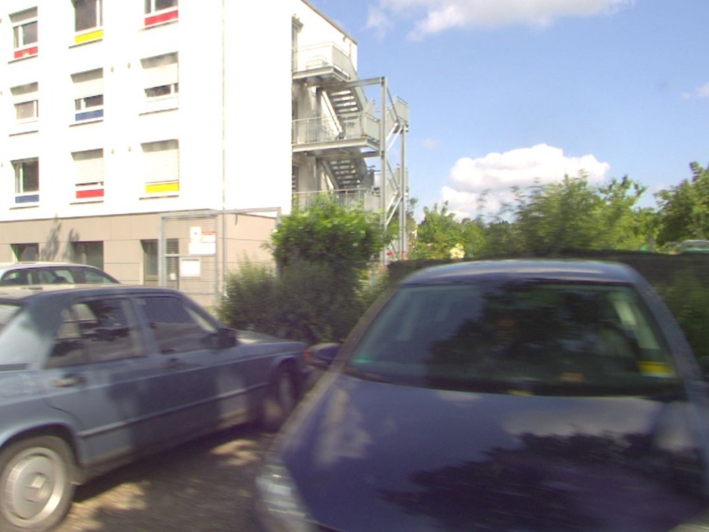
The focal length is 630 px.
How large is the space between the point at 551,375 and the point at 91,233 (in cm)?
2128

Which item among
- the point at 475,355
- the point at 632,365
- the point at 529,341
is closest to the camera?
the point at 632,365

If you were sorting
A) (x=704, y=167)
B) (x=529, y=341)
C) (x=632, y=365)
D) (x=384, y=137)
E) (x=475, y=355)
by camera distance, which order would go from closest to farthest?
1. (x=632, y=365)
2. (x=475, y=355)
3. (x=529, y=341)
4. (x=704, y=167)
5. (x=384, y=137)

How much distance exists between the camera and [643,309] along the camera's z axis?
124 inches

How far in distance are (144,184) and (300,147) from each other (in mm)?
6805

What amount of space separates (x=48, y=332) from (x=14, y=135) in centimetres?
2395

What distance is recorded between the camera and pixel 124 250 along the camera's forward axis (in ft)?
70.6

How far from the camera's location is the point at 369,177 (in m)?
27.7

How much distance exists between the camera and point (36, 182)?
23.5 m

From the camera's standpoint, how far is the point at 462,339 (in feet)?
16.2

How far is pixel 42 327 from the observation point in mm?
3519

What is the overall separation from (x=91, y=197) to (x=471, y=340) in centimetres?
2115

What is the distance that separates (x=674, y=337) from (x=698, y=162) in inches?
786

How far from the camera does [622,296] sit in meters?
3.18

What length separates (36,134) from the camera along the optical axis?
915 inches

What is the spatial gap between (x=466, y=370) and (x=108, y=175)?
2044 cm

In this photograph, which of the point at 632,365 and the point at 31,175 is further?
the point at 31,175

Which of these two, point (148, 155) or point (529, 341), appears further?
point (148, 155)

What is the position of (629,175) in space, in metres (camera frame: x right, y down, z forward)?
(12.61, -4.03, 31.84)

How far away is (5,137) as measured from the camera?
2387cm

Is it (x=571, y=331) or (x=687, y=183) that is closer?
(x=571, y=331)

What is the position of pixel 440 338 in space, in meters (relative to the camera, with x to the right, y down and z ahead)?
(0.63, 0.52, 4.92)

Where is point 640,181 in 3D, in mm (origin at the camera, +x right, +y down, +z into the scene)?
(13169, -3773, 32117)
